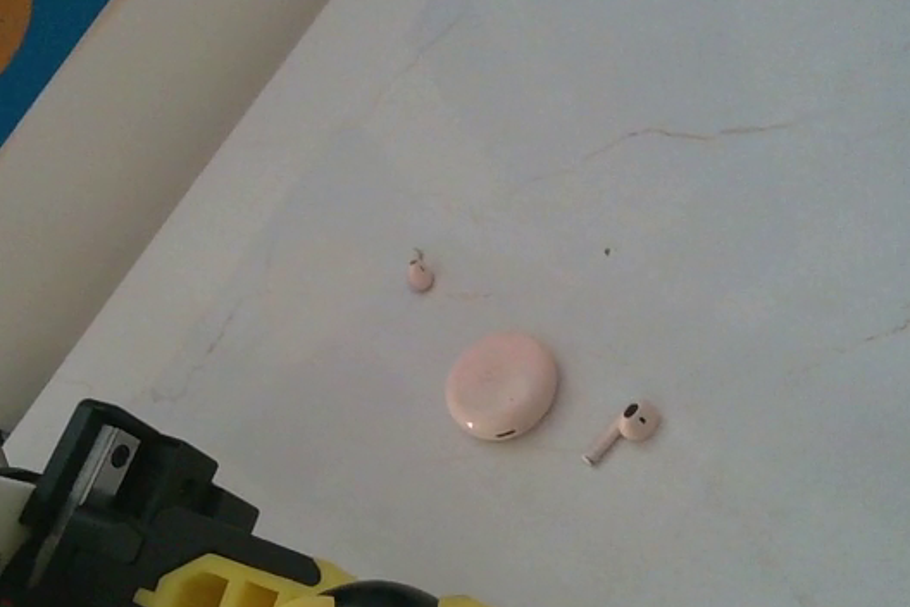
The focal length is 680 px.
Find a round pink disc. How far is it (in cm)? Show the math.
Position in the image: (502, 387)
Edges: (445, 387), (557, 387)
Size in the image = 557 - 445 = 112 px
Physical size ~ 4.9 cm
Depth = focal length * physical size / size in the image = 680 * 4.9 / 112 = 29.8 cm
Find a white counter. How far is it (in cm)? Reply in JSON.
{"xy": [728, 185], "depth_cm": 28.4}
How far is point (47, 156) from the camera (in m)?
0.601
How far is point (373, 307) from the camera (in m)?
0.386
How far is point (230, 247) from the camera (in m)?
0.521
